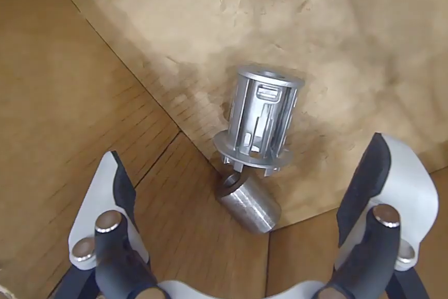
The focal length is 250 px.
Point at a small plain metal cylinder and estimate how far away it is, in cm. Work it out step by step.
Pixel: (247, 207)
Edge pixels: (226, 178), (274, 227)
Size in pixels = √((274 - 226)² + (227 - 178)²) = 69 px
Physical size ≈ 5.6 cm
Depth = focal length · physical size / size in pixels = 250 · 5.6 / 69 = 20.3 cm
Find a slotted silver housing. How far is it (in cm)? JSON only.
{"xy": [261, 116], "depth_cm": 15.9}
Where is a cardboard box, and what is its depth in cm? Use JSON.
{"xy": [8, 61], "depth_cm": 12.2}
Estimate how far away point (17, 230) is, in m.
0.096
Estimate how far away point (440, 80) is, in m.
0.170
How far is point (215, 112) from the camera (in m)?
0.205
